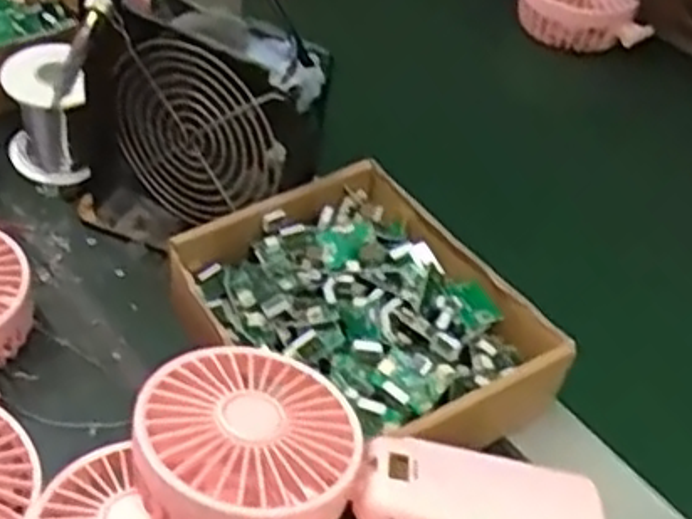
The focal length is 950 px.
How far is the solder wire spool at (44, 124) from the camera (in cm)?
59.7
